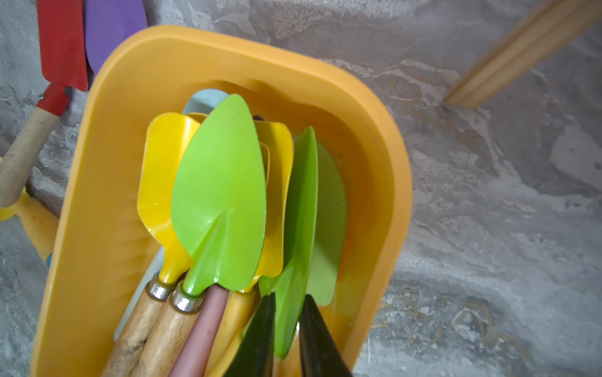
**Is the box near (396, 202) left or right of the robot hand?**
Measured against the claw, the box near (396, 202) lies right.

**From the fingertips, how would one move along the gripper's axes to arrive at the green shovel near (306, 196) in cm?**
For the jaws to reach the green shovel near (306, 196), they need to travel 0.7 cm to the right, 4.3 cm up and 1.9 cm forward.

**As viewed from the wrist camera, by how much is the box near (396, 202) above or below the gripper's line in cm?**
On the wrist cam picture, the box near (396, 202) is away from where the fingers aim, vertically, by 5.0 cm up.

